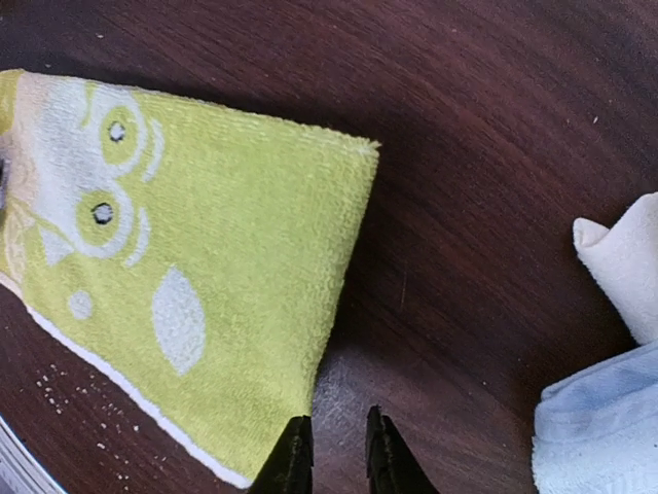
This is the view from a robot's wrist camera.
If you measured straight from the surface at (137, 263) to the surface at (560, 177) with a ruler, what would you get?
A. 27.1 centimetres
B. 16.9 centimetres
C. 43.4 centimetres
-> B.
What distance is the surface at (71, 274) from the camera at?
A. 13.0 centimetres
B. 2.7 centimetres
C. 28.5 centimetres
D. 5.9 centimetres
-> A.
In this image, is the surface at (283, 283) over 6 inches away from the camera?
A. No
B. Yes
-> A.
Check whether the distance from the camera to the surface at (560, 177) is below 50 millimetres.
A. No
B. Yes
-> A.
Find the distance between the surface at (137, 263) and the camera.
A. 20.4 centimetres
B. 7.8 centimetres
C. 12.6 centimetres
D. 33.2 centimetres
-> C.
